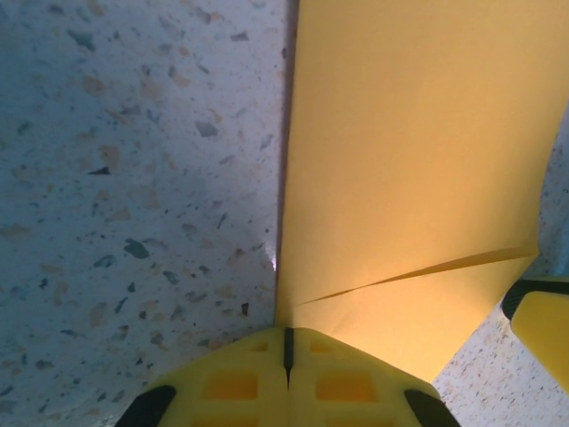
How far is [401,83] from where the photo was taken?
8.4 centimetres

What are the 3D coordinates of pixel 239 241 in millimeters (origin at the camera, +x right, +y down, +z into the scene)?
(-10, 6, 79)

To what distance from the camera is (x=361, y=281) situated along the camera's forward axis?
99 mm

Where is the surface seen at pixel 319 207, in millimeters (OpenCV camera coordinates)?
(8, -1, 85)

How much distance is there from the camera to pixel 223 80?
0.220ft

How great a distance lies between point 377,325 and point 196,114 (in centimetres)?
8.0

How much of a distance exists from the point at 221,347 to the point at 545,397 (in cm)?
20.3

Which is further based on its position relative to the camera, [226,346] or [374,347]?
[374,347]

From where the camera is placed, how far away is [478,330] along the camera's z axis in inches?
5.48

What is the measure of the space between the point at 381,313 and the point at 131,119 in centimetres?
8.5

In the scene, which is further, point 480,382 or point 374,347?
point 480,382

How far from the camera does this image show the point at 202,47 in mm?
64

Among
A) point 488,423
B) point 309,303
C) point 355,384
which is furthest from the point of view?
point 488,423

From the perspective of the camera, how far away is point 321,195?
8.4 cm

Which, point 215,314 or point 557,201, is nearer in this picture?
point 215,314

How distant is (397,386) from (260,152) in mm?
51

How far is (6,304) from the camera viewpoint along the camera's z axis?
0.204ft

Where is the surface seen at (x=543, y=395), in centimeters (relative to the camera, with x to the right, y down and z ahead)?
(13.9, 9.8, 19.3)

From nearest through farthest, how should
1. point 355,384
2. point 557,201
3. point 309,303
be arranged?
point 355,384
point 309,303
point 557,201

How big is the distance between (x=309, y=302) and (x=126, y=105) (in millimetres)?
62

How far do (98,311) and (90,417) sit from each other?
0.025 meters

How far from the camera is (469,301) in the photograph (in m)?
0.128

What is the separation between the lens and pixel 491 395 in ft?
0.536
